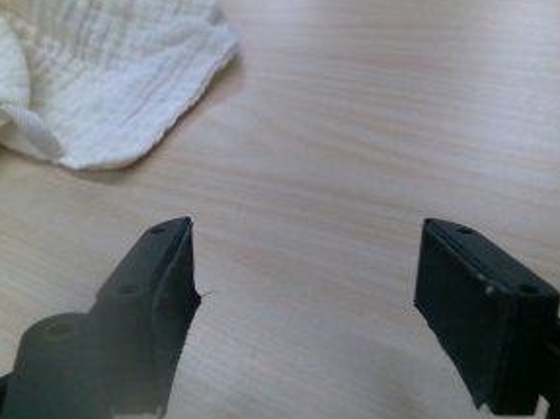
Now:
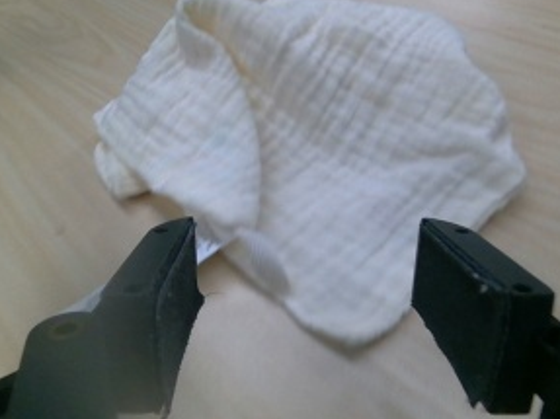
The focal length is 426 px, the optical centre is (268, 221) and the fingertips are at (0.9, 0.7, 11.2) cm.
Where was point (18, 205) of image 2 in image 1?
out of view
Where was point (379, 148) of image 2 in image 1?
[133, 49]
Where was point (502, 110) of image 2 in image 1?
[214, 2]
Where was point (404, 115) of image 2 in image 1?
[147, 21]
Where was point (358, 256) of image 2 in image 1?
[120, 119]
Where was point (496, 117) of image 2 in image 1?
[210, 7]
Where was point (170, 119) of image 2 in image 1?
out of view
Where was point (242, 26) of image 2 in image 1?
out of view
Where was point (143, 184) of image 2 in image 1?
out of view
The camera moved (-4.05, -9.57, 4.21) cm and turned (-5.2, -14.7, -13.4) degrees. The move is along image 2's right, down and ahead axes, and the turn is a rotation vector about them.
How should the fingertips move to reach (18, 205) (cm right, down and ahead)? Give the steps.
Match in image 1: out of view, so can't triangulate
Depth ≈ 23.1 cm
Right of the camera = (x - centre x) · depth / focal length = (18 - 268) · 23.1 / 426 = -13.6 cm
Down from the camera = (y - centre y) · depth / focal length = (205 - 221) · 23.1 / 426 = -0.9 cm
Offset = (right, down, depth) - fingertips = (-13.6, -0.9, 23.1) - (0.9, 0.7, 11.2) = (-14.5, -1.6, 11.9) cm
Between the fingers? no
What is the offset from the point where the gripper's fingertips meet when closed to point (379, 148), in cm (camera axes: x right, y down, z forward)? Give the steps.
Match in image 1: (133, 49)
Lens distortion: small
With the camera's turn undone = (133, 49) rotated by (5.2, 14.7, 13.4) degrees = (290, -5)
Disparity in y = -5 - 148 = -153 px
Pixels from centre = -5 - 221 = -226 px
Depth = (focal length · move down - pixels from centre · move ahead) / disparity = (426 · (-9.57) - (-226) · 4.21) / (-153) = (-4076.82 - (-951.46)) / (-153) = -3125.36 / (-153) = 20.4 cm
Right of the camera = (x - centre x) · depth / focal length = (379 - 268) · 20.4 / 426 = 5.3 cm
Down from the camera = (y - centre y) · depth / focal length = (148 - 221) · 20.4 / 426 = -3.5 cm
Offset = (right, down, depth) - fingertips = (5.3, -3.5, 20.4) - (0.9, 0.7, 11.2) = (4.4, -4.2, 9.2) cm
Between the fingers? no
